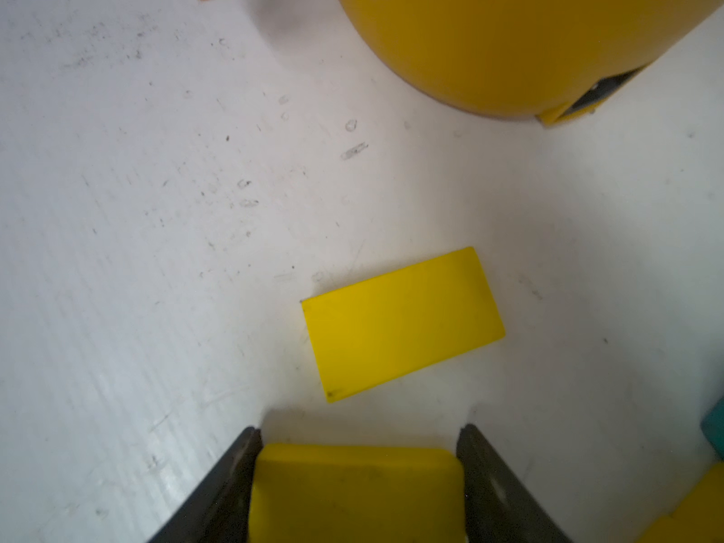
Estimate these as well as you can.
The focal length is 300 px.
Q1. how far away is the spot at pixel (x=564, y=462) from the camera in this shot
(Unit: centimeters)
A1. 10.7

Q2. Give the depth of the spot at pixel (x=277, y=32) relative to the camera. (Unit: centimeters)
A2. 12.7

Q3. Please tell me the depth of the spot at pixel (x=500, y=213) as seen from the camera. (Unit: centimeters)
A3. 12.3

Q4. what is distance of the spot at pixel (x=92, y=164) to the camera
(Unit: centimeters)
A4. 10.8

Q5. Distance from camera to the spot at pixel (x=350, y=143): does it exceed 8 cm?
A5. Yes.

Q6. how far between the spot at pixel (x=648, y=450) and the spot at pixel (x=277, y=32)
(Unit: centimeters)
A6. 20.8

